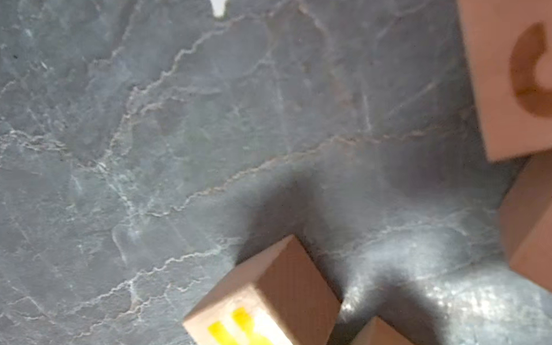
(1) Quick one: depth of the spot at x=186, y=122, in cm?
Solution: roughly 13.1 centimeters
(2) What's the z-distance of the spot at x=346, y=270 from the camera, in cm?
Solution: roughly 12.1 centimeters
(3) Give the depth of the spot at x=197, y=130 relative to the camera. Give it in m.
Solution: roughly 0.130 meters
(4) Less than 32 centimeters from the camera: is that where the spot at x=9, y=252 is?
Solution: yes
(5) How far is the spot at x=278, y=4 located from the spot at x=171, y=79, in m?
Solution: roughly 0.040 meters
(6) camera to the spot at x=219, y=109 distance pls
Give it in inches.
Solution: roughly 4.9 inches
